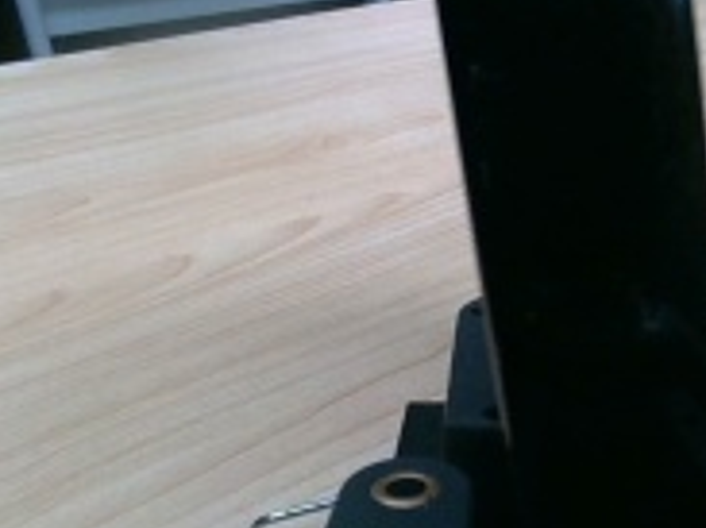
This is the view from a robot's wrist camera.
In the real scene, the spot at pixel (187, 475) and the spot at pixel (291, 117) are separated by 225 millimetres, point to point.
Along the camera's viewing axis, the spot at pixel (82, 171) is 370 millimetres out.
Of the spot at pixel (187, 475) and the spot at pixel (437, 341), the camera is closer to the spot at pixel (187, 475).
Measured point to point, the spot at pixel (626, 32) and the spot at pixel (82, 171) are 342 millimetres apart.
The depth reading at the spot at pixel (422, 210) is 331 millimetres.
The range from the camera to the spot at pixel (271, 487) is 216 millimetres.
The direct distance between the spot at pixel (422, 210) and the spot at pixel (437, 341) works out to 84 millimetres.
